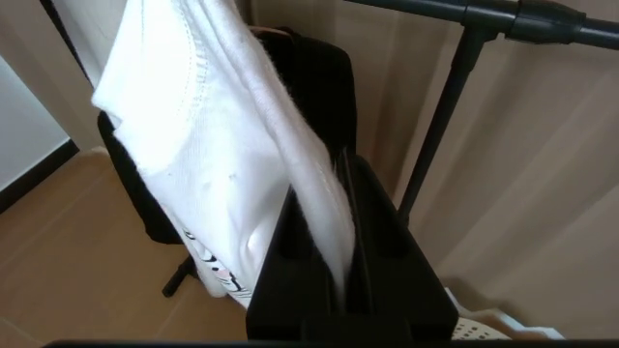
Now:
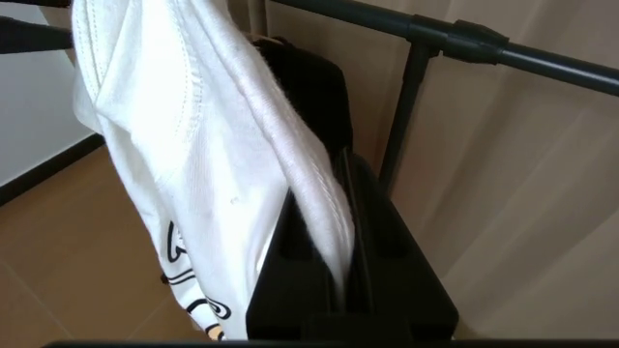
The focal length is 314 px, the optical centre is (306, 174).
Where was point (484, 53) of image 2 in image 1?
[557, 33]
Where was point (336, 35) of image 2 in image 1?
[332, 18]
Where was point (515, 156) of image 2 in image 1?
[529, 128]
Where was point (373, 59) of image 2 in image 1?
[375, 41]
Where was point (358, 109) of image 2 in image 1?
[357, 95]
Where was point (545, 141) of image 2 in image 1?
[561, 111]
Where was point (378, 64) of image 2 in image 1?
[381, 46]
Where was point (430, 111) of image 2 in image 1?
[438, 91]
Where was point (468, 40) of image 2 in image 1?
[539, 19]
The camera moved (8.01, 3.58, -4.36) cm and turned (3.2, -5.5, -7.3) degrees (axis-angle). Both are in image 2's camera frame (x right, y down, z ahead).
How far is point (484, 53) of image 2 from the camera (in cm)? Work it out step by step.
Match in image 1: (557, 33)
Lens distortion: small
With the camera's turn undone = (557, 33) rotated by (-3.2, 5.5, 7.3) degrees = (621, 79)
Parallax in x = 621 − 484 = 137 px
Pixels from centre = 621 − 306 = 315 px
Depth = (focal length × move right − pixels from centre × move ahead) / parallax = (314 × 8.01 − 315 × (-4.36)) / 137 = (2515.14 − (-1373.4)) / 137 = 3888.54 / 137 = 28.4 cm
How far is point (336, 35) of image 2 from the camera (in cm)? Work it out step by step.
Match in image 1: (332, 18)
Lens distortion: small
With the camera's turn undone = (332, 18) rotated by (-3.2, 5.5, 7.3) degrees = (380, 43)
Parallax in x = 380 − 336 = 44 px
Pixels from centre = 380 − 306 = 74 px
Depth = (focal length × move right − pixels from centre × move ahead) / parallax = (314 × 8.01 − 74 × (-4.36)) / 44 = (2515.14 − (-322.64)) / 44 = 2837.78 / 44 = 64.5 cm
